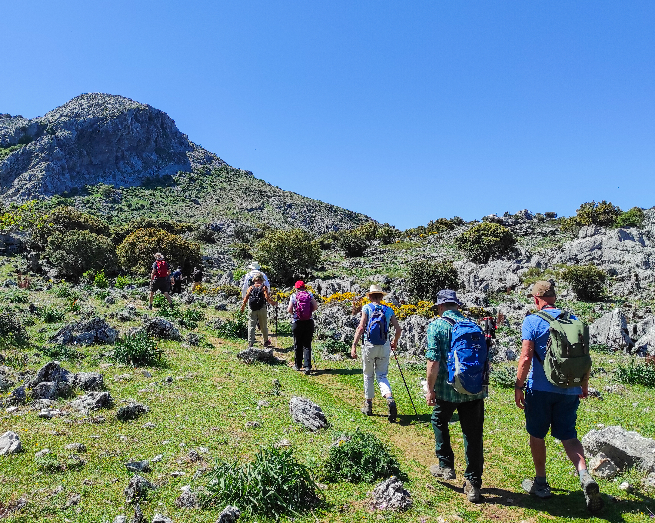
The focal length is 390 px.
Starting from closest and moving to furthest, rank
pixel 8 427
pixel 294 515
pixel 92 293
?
pixel 294 515
pixel 8 427
pixel 92 293

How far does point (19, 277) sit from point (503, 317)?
27.2m

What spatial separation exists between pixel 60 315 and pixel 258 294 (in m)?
6.58

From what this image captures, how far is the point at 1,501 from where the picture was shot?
3.35m

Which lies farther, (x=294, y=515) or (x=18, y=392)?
(x=18, y=392)

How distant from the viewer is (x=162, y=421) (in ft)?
18.4

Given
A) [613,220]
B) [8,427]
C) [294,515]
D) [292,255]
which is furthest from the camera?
[613,220]

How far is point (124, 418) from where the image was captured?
215 inches

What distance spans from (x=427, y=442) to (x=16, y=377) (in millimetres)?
6892

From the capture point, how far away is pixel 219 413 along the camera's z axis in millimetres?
6207

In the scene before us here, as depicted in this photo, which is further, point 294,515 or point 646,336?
point 646,336

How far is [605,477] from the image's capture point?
4531mm

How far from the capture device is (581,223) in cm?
4331

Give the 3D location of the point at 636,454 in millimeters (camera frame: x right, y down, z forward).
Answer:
(3674, 2297, 4586)

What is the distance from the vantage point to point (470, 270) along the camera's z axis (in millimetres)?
29172

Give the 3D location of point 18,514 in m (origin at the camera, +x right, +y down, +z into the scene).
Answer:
(-2.61, 2.14, 3.25)

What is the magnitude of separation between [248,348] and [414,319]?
6401mm

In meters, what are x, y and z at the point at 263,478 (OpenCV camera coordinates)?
(-0.64, 2.17, 3.86)

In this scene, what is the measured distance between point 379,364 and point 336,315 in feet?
28.8

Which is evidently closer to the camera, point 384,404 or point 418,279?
point 384,404

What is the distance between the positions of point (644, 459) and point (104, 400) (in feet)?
23.6

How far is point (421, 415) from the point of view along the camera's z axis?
7.06 meters

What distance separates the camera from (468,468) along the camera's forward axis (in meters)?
4.32
